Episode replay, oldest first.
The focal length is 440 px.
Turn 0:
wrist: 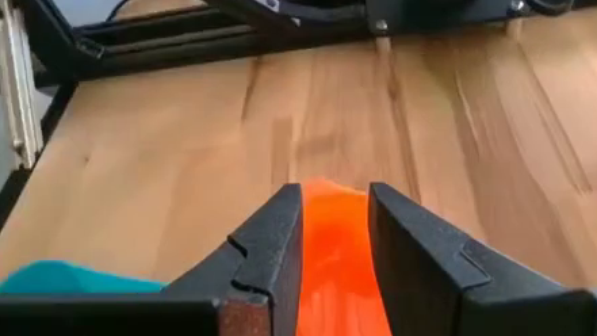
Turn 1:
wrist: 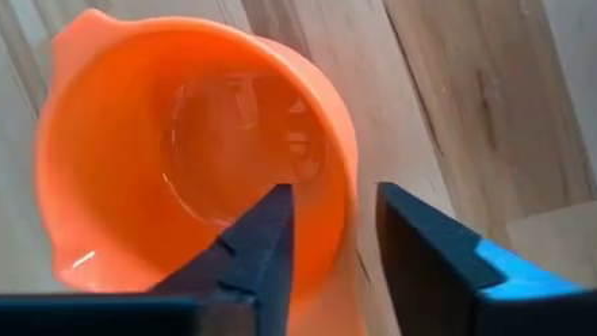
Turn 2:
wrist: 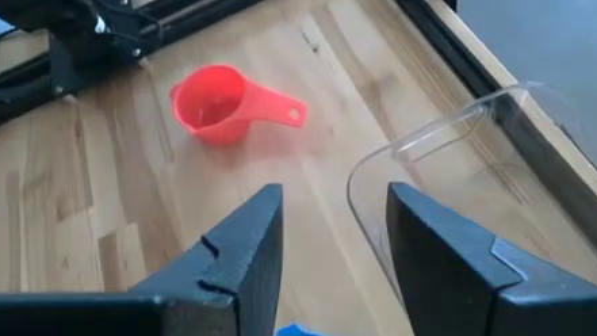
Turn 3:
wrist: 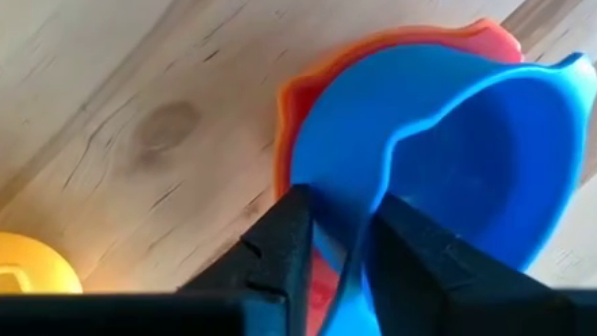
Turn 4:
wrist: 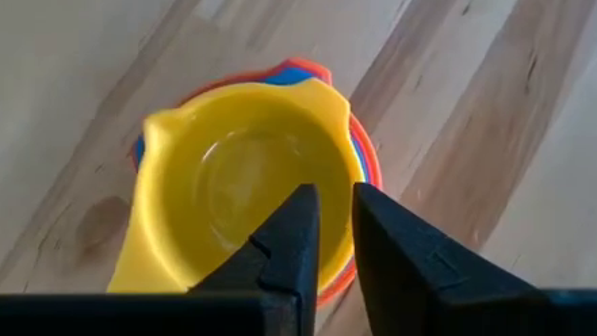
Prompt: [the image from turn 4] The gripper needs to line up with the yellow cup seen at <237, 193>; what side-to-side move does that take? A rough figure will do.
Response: 3 centimetres to the left.

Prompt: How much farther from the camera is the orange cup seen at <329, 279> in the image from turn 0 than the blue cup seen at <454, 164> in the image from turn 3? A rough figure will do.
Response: 10 centimetres.

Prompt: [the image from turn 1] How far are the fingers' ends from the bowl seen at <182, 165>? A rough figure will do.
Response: ~6 centimetres.

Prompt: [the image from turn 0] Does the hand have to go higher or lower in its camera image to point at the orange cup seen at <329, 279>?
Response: Down.

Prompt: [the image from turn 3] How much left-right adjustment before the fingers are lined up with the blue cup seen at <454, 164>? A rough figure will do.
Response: 4 centimetres to the right.

